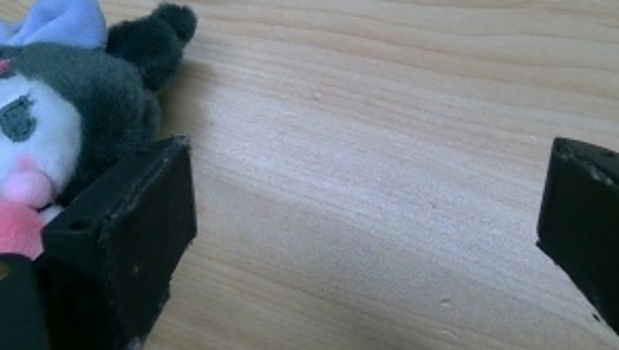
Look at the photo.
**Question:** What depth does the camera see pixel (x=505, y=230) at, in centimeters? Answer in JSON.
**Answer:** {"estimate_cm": 15.2}

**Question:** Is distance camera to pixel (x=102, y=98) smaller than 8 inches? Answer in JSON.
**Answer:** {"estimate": true}

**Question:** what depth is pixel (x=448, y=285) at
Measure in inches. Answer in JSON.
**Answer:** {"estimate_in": 5.7}

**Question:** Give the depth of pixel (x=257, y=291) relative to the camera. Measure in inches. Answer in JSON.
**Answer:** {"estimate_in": 5.7}

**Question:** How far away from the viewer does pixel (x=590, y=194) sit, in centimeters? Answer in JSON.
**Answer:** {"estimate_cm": 7.9}

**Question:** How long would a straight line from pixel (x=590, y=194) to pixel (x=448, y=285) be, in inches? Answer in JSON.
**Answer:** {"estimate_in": 2.9}

